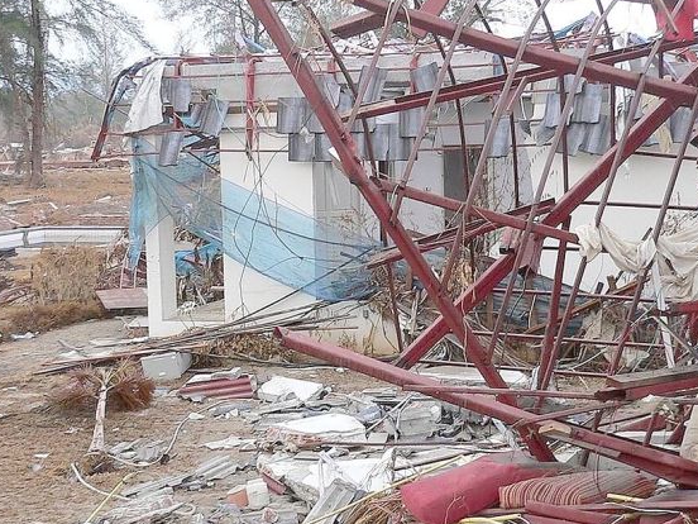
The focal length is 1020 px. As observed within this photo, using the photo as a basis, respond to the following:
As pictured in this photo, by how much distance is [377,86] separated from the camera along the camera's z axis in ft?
40.7

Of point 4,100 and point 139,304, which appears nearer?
point 139,304

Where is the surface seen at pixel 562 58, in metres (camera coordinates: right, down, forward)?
(1.11, -1.05, 5.38)

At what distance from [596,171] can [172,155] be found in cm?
867

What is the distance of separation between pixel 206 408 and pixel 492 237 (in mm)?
4338

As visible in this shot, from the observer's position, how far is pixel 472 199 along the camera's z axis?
537 centimetres

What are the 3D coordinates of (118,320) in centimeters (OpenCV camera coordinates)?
(-377, 96, 1663)

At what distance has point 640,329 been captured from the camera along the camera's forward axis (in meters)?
10.9

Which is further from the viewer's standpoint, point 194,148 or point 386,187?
point 194,148

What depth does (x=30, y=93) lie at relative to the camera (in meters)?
39.8

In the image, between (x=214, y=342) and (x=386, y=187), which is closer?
(x=386, y=187)

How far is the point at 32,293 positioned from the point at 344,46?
26.5 feet

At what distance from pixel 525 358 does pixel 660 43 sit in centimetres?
783

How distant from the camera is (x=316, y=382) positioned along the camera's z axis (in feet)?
40.3

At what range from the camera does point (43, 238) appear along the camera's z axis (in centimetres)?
2682

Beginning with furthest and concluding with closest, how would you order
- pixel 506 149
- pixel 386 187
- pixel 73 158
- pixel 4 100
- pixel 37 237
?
1. pixel 73 158
2. pixel 4 100
3. pixel 37 237
4. pixel 506 149
5. pixel 386 187

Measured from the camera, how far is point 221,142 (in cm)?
1366

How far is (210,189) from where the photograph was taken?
13.9 meters

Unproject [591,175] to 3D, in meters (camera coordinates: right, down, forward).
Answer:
(1.27, -0.45, 5.42)

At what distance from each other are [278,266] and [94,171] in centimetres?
3350

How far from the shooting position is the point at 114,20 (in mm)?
38838

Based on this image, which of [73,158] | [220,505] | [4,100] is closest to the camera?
[220,505]

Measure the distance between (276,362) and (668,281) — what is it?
8.42 metres
